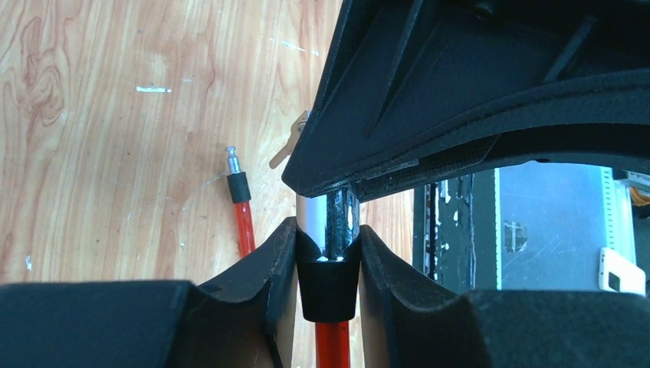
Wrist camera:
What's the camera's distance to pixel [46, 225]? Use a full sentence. Looking through the camera, pixel [46, 225] is about 235 mm away.
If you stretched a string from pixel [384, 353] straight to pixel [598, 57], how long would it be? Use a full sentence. Between pixel [384, 353] and pixel [598, 57], the distance is 74 mm.
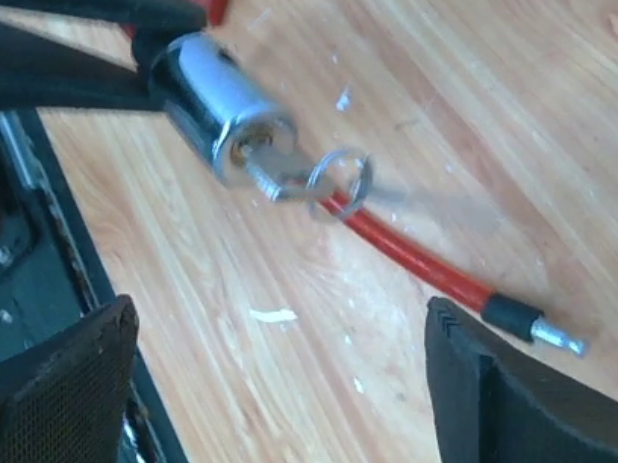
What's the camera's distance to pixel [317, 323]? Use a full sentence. Looking through the camera, pixel [317, 323] is about 386 mm away.
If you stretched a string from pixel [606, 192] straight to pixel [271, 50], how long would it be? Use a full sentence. Between pixel [606, 192] and pixel [271, 50], the distance is 228 mm.
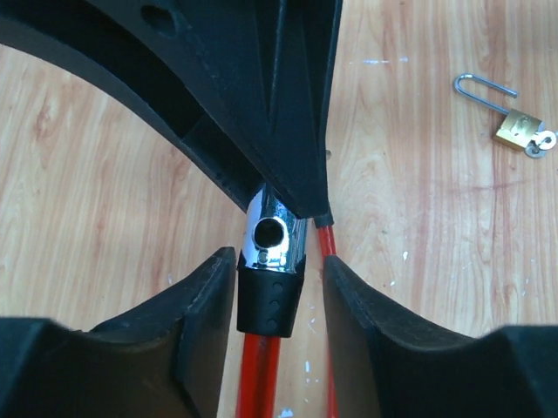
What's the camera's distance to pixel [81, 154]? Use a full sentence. Looking through the camera, pixel [81, 154] is about 422 mm away.
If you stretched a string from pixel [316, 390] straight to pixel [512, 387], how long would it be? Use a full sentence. Between pixel [316, 390] and pixel [512, 387], the distance is 310 mm.
